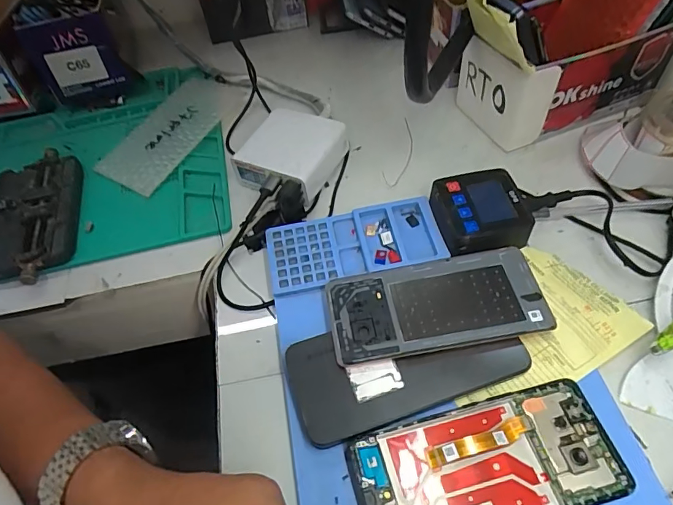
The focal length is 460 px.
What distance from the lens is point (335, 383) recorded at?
1.063 feet

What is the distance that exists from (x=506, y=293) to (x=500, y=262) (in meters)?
0.029

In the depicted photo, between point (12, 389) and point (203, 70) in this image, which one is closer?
point (12, 389)

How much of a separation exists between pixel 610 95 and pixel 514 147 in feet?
0.342

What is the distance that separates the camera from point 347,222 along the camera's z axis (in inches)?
16.53

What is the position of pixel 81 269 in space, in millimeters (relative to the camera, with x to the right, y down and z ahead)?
(-243, 16, 435)

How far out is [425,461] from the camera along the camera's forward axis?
29.9 cm

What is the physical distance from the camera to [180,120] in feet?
1.732

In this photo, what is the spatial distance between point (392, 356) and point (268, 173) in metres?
0.214

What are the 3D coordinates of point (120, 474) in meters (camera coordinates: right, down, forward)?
(-0.119, 0.122, 0.251)

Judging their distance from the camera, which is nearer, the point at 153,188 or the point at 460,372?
the point at 460,372

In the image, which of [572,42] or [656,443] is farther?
[572,42]

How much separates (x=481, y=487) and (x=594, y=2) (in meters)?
0.436

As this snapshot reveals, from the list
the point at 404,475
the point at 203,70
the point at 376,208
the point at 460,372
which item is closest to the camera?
the point at 404,475

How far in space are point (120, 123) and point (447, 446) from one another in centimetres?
51.3

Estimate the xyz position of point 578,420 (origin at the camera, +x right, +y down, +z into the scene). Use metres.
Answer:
(0.159, 0.111, 0.308)

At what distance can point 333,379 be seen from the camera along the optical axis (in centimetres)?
32.6

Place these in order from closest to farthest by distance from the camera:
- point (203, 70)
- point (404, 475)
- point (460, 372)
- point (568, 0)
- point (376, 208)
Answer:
point (404, 475)
point (460, 372)
point (376, 208)
point (568, 0)
point (203, 70)

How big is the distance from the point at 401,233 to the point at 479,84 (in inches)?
7.47

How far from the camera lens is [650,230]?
1.406ft

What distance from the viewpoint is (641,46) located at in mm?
434

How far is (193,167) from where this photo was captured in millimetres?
498

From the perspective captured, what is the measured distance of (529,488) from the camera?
289 mm
